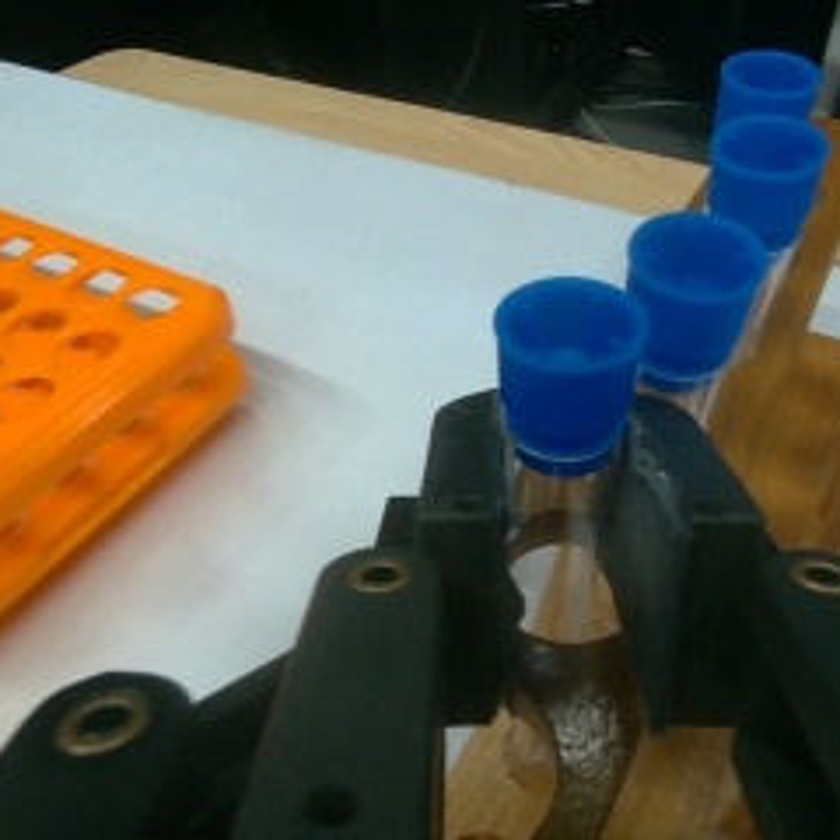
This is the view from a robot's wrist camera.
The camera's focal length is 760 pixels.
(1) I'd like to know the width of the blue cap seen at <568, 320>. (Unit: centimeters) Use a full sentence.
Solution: The real width of the blue cap seen at <568, 320> is roughly 1.3 centimeters.
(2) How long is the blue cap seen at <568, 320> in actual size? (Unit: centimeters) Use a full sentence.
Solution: The true length of the blue cap seen at <568, 320>, not its pixel size, is 2.1 centimeters.
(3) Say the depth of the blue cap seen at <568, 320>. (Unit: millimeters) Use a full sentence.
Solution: Along the camera's viewing axis, the blue cap seen at <568, 320> is 77 millimeters out.
